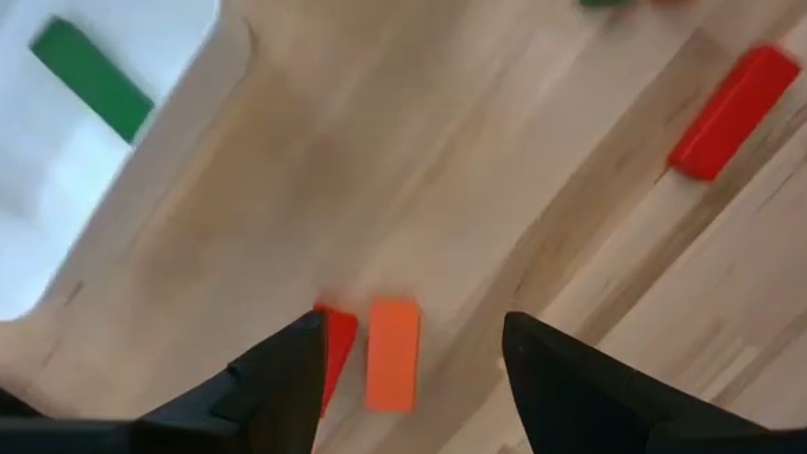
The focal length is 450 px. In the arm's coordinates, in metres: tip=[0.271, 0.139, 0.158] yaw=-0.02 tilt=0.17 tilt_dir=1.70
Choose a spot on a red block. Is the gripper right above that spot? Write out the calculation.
Red block: pixel (760, 78)
Spot straight below the gripper: (407, 236)
Offset right in the image ~ 0.191 m
Offset up in the image ~ 0.089 m
Image right, in the arm's axes = (cos(yaw), sin(yaw)) = (cos(-0.02), sin(-0.02)) = (1.000, -0.020)
Image up, in the arm's axes = (-sin(yaw), cos(yaw)) = (0.020, 1.000)
Move = offset right * image right + offset up * image up = 0.191 * (1.000, -0.020) + 0.089 * (0.020, 1.000) = (0.193, 0.085) m
Goal = tip + move = (0.271, 0.139) + (0.193, 0.085) = (0.464, 0.224) m
Length of the move = sqrt(0.193**2 + 0.085**2) = 0.211 m
Lined up (within 0.02 m)? 0.211 >= 0.02, so no
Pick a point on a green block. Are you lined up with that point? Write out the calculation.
Green block: pixel (64, 49)
Spot straight below the gripper: (407, 236)
Offset right in the image ~ -0.188 m
Offset up in the image ~ 0.105 m
Image right, in the arm's axes = (cos(yaw), sin(yaw)) = (cos(-0.02), sin(-0.02)) = (1.000, -0.020)
Image up, in the arm's axes = (-sin(yaw), cos(yaw)) = (0.020, 1.000)
Move = offset right * image right + offset up * image up = -0.188 * (1.000, -0.020) + 0.105 * (0.020, 1.000) = (-0.186, 0.109) m
Goal = tip + move = (0.271, 0.139) + (-0.186, 0.109) = (0.085, 0.248) m
Length of the move = sqrt((-0.186)**2 + 0.109**2) = 0.216 m
Lined up (within 0.02 m)? 0.216 >= 0.02, so no
